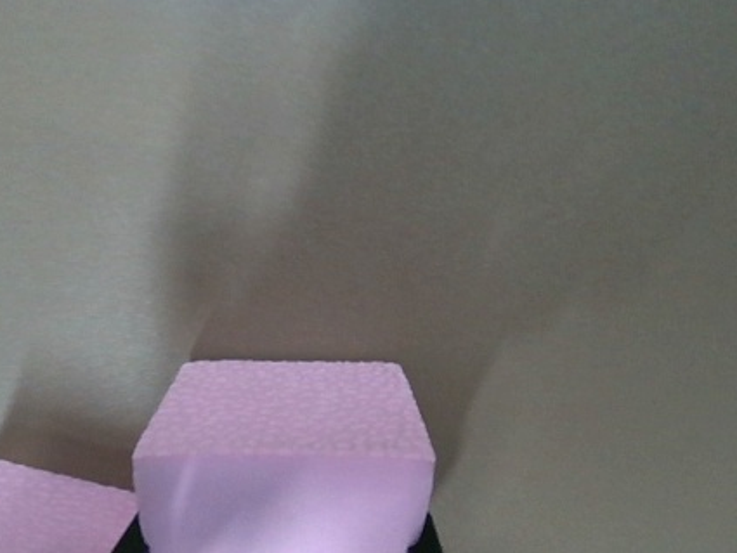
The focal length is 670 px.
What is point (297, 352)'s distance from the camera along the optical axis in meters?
0.187

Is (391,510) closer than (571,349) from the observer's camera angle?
Yes

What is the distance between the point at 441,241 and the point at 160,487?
9.6 cm

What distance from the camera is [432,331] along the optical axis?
7.41 inches

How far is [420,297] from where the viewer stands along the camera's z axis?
7.33 inches

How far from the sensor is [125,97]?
0.171m

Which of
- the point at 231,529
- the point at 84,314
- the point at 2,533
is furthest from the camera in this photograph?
the point at 84,314

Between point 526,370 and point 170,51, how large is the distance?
0.420 feet

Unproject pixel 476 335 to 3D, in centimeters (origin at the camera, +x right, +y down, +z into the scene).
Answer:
(3.0, 1.7, 18.9)

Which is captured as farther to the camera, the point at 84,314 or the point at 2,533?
the point at 84,314

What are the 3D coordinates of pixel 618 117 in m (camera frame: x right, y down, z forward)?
(0.064, -0.041, 0.180)

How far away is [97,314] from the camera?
18.2 cm

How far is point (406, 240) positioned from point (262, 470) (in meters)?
0.078

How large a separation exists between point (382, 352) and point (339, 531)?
64 millimetres

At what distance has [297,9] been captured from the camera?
0.555 ft

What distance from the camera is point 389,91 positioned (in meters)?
0.175

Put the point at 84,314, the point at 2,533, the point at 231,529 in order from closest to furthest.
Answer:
the point at 231,529 < the point at 2,533 < the point at 84,314

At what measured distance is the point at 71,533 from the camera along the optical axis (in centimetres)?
16.7

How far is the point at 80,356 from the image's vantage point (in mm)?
184

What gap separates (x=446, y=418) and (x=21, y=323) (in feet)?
0.404

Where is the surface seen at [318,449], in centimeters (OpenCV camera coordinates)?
(-1.0, 3.5, 13.2)

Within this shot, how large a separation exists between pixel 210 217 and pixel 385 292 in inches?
2.02
